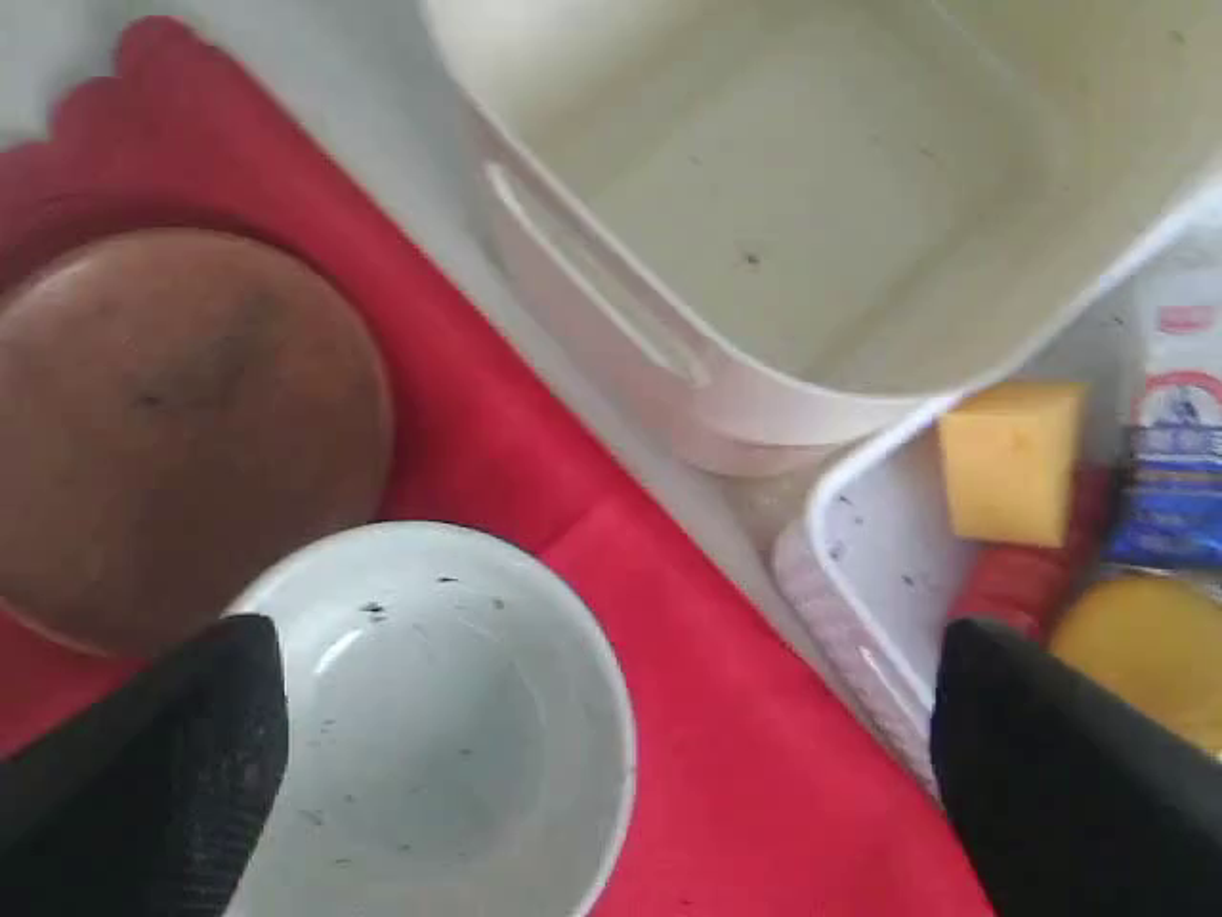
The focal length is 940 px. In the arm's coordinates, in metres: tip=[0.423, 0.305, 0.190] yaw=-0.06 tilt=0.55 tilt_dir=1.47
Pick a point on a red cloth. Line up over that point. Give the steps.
Red cloth: at (774, 810)
Where the gripper would land: (585, 642)
Offset right in the picture ≈ 0.064 m
Offset up in the picture ≈ -0.054 m
Picture right, in the arm's axes = (cos(yaw), sin(yaw)) = (cos(-0.06), sin(-0.06)) = (0.998, -0.060)
Picture up, in the arm's axes = (-sin(yaw), cos(yaw)) = (0.060, 0.998)
Move = offset right * picture right + offset up * picture up = 0.064 * (0.998, -0.060) + (-0.054) * (0.060, 0.998) = (0.061, -0.058) m
New position = tip + move = (0.423, 0.305) + (0.061, -0.058) = (0.484, 0.247) m
Length of the move = sqrt(0.061^2 + (-0.058)^2) = 0.084 m
Lined up before the move (within 0.02 m)? 0.084 >= 0.02, so no
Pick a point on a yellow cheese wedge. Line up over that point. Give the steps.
Yellow cheese wedge: at (1012, 438)
Where the gripper would land: (585, 642)
Offset right in the picture ≈ 0.133 m
Offset up in the picture ≈ 0.065 m
Picture right, in the arm's axes = (cos(yaw), sin(yaw)) = (cos(-0.06), sin(-0.06)) = (0.998, -0.060)
Picture up, in the arm's axes = (-sin(yaw), cos(yaw)) = (0.060, 0.998)
Move = offset right * picture right + offset up * picture up = 0.133 * (0.998, -0.060) + 0.065 * (0.060, 0.998) = (0.137, 0.057) m
New position = tip + move = (0.423, 0.305) + (0.137, 0.057) = (0.560, 0.362) m
Length of the move = sqrt(0.137^2 + 0.057^2) = 0.148 m
Lined up before the move (within 0.02 m)? 0.148 >= 0.02, so no
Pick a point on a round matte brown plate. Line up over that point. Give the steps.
Round matte brown plate: at (197, 402)
Where the gripper would land: (585, 642)
Offset right in the picture ≈ -0.136 m
Offset up in the picture ≈ 0.077 m
Picture right, in the arm's axes = (cos(yaw), sin(yaw)) = (cos(-0.06), sin(-0.06)) = (0.998, -0.060)
Picture up, in the arm's axes = (-sin(yaw), cos(yaw)) = (0.060, 0.998)
Move = offset right * picture right + offset up * picture up = -0.136 * (0.998, -0.060) + 0.077 * (0.060, 0.998) = (-0.131, 0.085) m
New position = tip + move = (0.423, 0.305) + (-0.131, 0.085) = (0.292, 0.390) m
Length of the move = sqrt((-0.131)^2 + 0.085^2) = 0.156 m
Lined up before the move (within 0.02 m)? 0.156 >= 0.02, so no
